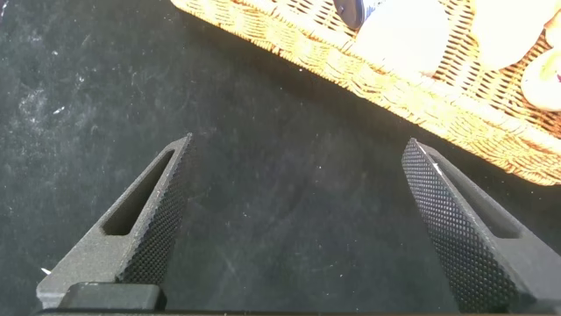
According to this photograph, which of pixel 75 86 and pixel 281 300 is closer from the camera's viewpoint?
pixel 281 300

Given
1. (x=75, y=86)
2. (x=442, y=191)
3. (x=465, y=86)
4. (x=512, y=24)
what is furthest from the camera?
(x=75, y=86)

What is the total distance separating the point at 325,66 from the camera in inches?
9.17

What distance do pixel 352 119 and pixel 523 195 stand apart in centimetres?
15.7

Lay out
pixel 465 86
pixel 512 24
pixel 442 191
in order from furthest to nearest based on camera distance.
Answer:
pixel 465 86
pixel 512 24
pixel 442 191

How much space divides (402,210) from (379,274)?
2.23 inches

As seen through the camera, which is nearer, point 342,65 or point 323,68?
point 342,65

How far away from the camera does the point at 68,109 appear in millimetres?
265

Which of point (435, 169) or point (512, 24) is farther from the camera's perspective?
point (512, 24)

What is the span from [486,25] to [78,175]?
0.367m

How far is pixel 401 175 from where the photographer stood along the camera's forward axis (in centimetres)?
24.5

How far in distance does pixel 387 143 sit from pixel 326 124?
0.182 feet

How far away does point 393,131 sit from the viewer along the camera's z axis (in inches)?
9.84

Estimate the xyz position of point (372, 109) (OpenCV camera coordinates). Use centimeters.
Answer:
(8.3, -4.6, 25.3)

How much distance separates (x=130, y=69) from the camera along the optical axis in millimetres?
267

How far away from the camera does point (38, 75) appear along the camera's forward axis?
0.271m

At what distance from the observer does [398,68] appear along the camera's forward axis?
0.614 ft

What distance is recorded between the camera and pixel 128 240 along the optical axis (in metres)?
0.077

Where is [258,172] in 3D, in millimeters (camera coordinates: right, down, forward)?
(-18, 10, 250)

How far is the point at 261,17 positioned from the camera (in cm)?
21.2

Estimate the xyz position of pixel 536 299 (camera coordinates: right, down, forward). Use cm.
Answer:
(5.7, 3.0, 6.2)

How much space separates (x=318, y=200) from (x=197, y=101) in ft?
0.462

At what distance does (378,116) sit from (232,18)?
0.497 ft
